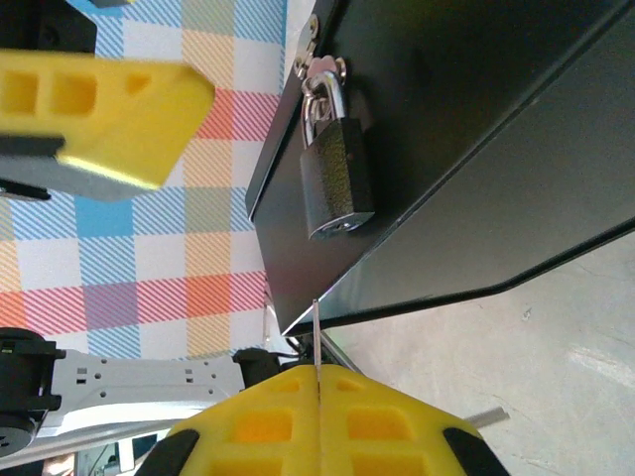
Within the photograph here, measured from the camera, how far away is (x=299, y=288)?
170 mm

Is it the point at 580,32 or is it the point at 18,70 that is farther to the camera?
the point at 18,70

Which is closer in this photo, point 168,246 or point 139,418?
point 139,418

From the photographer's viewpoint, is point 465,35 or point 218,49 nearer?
point 465,35

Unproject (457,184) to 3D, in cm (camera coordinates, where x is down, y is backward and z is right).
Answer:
(-1.3, -9.6, 3.6)

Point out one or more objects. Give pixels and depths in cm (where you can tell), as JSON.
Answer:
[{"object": "key", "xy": [316, 336]}, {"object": "padlock", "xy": [334, 183], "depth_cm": 11.1}, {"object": "black box", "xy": [477, 118], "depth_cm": 8.2}]

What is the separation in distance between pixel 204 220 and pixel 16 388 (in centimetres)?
44.4

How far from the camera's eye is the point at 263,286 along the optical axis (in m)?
0.82

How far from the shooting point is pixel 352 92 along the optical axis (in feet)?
0.39

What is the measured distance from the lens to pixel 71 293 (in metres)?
0.67

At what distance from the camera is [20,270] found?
629 mm

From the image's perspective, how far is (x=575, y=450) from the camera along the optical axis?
23.8 cm

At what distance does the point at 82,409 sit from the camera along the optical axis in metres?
0.35

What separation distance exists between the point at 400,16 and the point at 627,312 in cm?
20.8

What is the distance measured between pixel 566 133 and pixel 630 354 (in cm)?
18.7

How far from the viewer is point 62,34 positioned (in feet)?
0.48

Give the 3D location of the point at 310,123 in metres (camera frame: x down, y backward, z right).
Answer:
(-0.039, -0.131, -0.001)

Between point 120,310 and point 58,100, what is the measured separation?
0.71 metres
